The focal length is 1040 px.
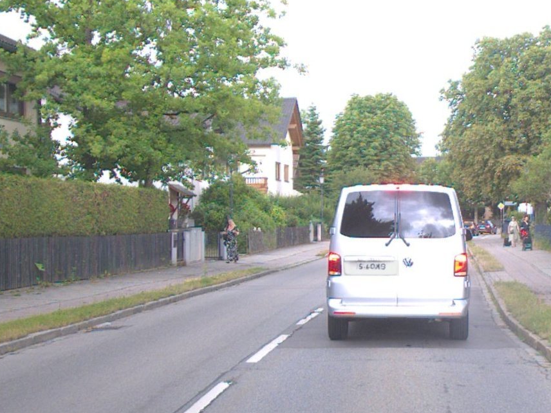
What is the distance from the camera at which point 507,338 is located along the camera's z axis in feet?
43.3

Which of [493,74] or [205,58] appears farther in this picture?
[493,74]

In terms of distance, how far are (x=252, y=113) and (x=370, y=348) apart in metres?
21.7

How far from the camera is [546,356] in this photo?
38.0ft

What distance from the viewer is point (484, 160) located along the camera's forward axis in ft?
213

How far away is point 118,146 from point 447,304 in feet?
59.0

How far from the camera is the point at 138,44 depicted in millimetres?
31130

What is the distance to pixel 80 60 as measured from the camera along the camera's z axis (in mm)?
31313

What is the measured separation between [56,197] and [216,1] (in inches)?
354

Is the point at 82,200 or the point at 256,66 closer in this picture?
the point at 82,200

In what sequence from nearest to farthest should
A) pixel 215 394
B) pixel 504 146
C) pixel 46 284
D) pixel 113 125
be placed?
pixel 215 394, pixel 46 284, pixel 113 125, pixel 504 146

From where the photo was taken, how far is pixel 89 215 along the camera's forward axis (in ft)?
86.3

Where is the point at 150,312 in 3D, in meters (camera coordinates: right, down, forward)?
(-2.19, 1.80, 18.80)

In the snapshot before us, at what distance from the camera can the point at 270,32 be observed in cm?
3297

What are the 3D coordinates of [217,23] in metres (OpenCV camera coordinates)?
(-1.60, -4.88, 29.62)

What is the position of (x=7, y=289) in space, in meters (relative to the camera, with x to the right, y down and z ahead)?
(-5.39, 1.60, 21.92)

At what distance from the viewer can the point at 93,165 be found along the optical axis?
33.9 meters

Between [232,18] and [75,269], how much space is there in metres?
10.0

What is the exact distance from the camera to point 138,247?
30.4 m

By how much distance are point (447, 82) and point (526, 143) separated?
734 cm

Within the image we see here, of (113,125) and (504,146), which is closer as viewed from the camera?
(113,125)

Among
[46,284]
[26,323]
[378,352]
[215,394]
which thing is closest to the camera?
[215,394]

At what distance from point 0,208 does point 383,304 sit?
11049 millimetres
